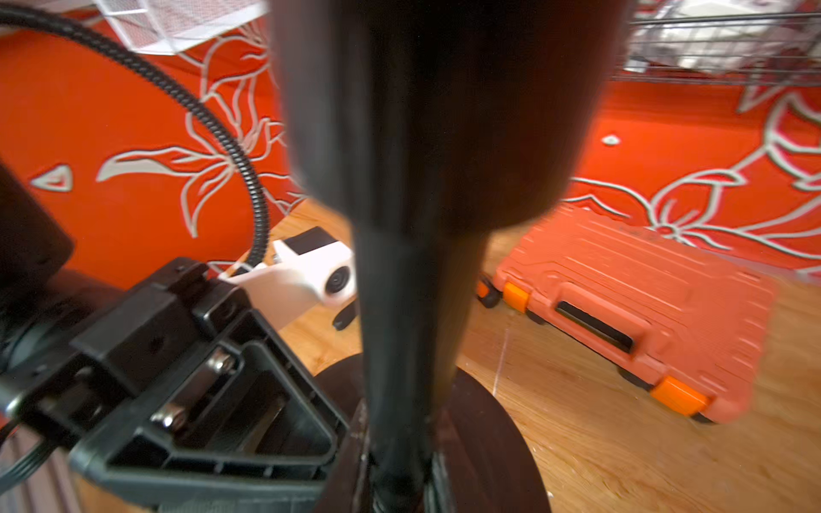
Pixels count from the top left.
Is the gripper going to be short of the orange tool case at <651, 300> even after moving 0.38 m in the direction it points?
no
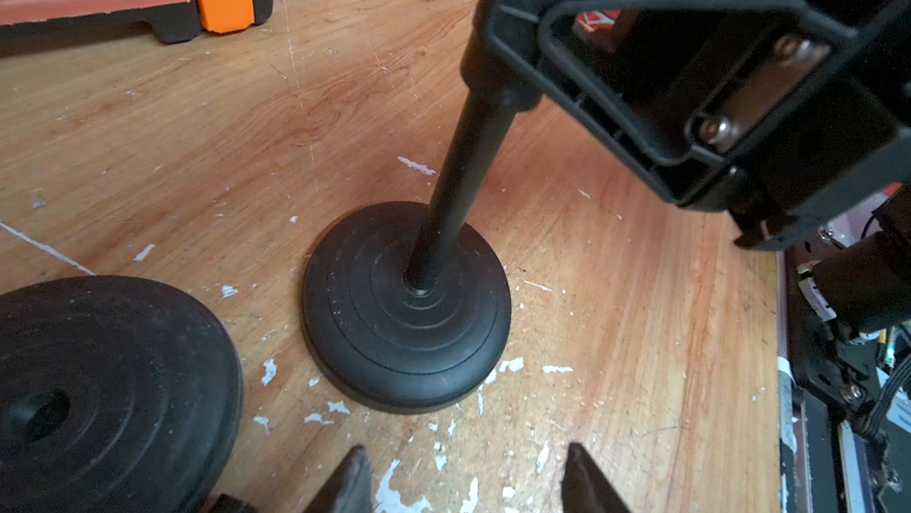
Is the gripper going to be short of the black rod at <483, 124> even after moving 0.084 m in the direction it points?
no
